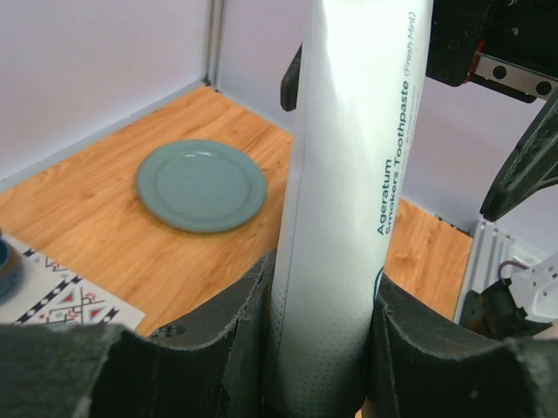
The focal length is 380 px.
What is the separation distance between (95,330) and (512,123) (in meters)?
0.785

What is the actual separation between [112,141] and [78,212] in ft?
0.564

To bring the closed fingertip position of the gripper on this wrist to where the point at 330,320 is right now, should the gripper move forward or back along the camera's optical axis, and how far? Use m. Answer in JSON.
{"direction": "back", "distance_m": 0.061}

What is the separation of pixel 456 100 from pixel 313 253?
0.719 m

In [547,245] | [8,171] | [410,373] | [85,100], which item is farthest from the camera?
[547,245]

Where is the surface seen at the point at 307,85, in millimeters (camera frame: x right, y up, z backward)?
(7, 28, -85)

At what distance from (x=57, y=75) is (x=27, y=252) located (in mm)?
274

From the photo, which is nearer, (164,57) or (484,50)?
(484,50)

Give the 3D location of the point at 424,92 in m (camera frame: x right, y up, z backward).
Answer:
(0.284, 0.228, -0.711)

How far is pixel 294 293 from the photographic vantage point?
0.296 ft

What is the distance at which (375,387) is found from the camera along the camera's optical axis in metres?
0.093

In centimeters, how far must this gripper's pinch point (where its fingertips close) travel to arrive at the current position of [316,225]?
6.5

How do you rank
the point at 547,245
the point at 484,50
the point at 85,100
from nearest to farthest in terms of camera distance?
the point at 484,50
the point at 85,100
the point at 547,245

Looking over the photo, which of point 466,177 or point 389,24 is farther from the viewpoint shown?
point 466,177

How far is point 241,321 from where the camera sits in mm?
81

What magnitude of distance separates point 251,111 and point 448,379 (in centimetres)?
87.6

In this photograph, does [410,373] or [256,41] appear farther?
[256,41]

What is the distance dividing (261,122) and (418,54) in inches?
31.43

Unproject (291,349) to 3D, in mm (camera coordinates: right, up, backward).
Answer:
(3, -34, -91)

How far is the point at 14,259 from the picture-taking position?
1.598 feet

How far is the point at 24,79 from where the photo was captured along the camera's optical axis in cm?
58.0

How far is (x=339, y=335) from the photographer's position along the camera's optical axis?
88 millimetres

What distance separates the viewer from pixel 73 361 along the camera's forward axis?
34 mm

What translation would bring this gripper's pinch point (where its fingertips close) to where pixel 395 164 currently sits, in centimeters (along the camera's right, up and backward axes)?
(1.3, 2.9, 6.3)

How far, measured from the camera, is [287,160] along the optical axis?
799mm

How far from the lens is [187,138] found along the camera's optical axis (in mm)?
775

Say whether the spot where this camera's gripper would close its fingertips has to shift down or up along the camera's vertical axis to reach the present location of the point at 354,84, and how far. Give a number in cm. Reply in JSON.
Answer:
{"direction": "up", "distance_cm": 4.6}
